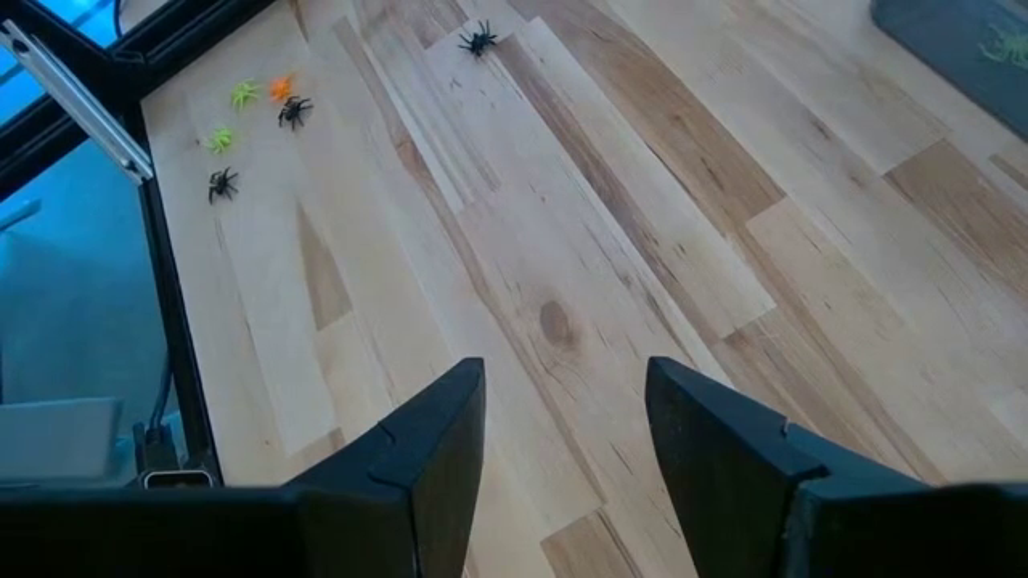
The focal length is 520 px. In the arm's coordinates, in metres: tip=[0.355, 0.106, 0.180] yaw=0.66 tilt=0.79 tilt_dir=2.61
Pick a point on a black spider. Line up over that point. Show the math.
Black spider: pixel (484, 39)
Where the gripper would land: (667, 442)
Offset right in the image ~ -0.113 m
Offset up in the image ~ 0.308 m
Image right, in the arm's axes = (cos(yaw), sin(yaw)) = (cos(0.66), sin(0.66)) = (0.790, 0.613)
Image up, in the arm's axes = (-sin(yaw), cos(yaw)) = (-0.613, 0.790)
Move = offset right * image right + offset up * image up = -0.113 * (0.790, 0.613) + 0.308 * (-0.613, 0.790) = (-0.278, 0.174) m
Target = tip + move = (0.355, 0.106) + (-0.278, 0.174) = (0.077, 0.280) m
Length of the move = sqrt((-0.278)**2 + 0.174**2) = 0.328 m
Lined up already (within 0.02 m)? 0.328 >= 0.02, so no
